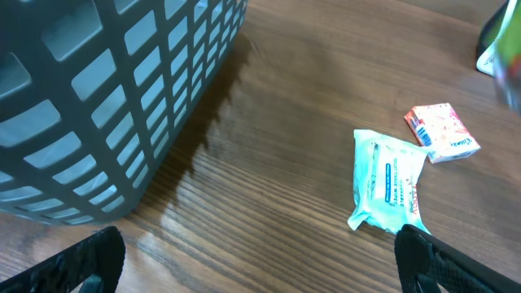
how far ahead of the gripper tips is the small red-and-white box located at (442, 133) along its axis 222 mm more.
Tell me the sideways distance I'd have to cover to line up with the small red-and-white box located at (442, 133). It comes to 220 mm to the right.
